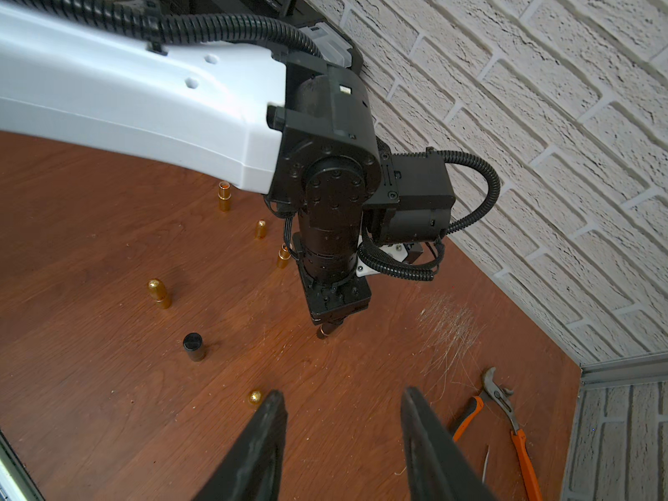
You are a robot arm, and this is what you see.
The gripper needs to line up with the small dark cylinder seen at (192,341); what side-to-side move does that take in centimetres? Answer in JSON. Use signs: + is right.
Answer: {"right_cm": -18.1}
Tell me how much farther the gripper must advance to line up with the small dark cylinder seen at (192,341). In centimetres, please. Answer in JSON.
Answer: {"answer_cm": 18.0}
